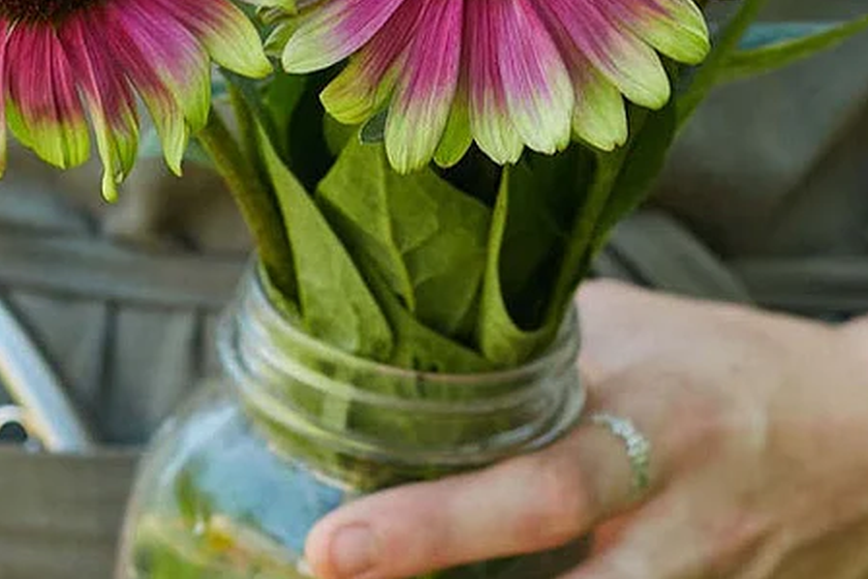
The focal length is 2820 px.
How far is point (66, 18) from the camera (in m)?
0.512
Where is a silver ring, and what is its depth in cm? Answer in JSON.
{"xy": [632, 446], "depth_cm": 64.7}
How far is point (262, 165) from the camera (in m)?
0.588
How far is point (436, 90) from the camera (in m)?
0.509
